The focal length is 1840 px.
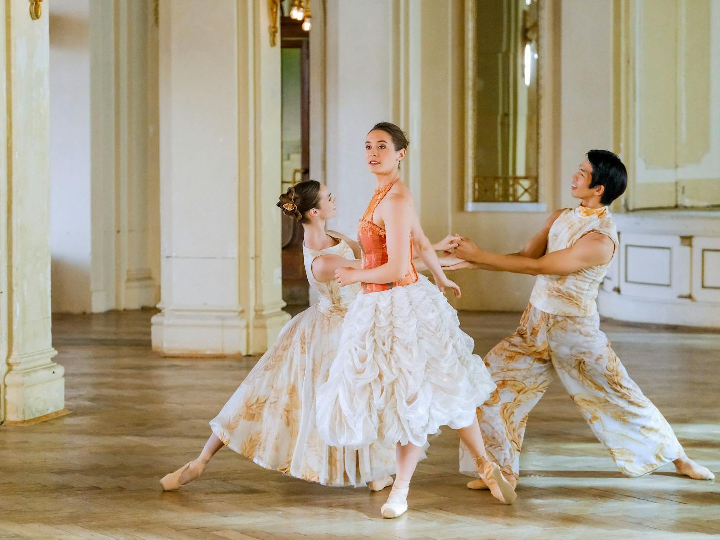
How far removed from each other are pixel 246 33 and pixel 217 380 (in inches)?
114

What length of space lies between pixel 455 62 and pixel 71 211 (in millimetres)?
4117

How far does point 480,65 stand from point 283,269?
3.97m

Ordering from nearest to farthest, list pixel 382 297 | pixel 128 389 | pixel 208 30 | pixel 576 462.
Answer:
pixel 382 297, pixel 576 462, pixel 128 389, pixel 208 30

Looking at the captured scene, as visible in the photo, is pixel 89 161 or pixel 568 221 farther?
pixel 89 161

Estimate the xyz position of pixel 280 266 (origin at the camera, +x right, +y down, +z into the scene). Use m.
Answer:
(-0.60, -0.02, 13.97)

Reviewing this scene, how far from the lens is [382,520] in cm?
648

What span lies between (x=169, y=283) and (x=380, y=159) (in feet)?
24.1

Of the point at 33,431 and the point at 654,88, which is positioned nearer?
the point at 33,431

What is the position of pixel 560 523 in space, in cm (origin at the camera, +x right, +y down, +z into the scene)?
(70, 88, 638)

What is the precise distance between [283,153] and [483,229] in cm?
329

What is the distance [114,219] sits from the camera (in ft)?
62.5

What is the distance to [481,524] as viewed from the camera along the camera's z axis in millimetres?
6360

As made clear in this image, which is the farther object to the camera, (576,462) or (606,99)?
(606,99)

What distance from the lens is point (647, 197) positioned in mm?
19560

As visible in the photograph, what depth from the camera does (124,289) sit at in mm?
19071

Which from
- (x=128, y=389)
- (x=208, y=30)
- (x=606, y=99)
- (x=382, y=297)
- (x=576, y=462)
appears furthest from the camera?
(x=606, y=99)

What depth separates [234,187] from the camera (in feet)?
43.5

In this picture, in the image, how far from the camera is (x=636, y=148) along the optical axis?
19.3 m

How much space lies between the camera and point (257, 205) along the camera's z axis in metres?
13.5

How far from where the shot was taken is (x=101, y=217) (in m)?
18.7

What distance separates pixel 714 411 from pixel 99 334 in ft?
23.0

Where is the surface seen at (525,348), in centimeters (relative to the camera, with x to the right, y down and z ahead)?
(66, 31, 731)
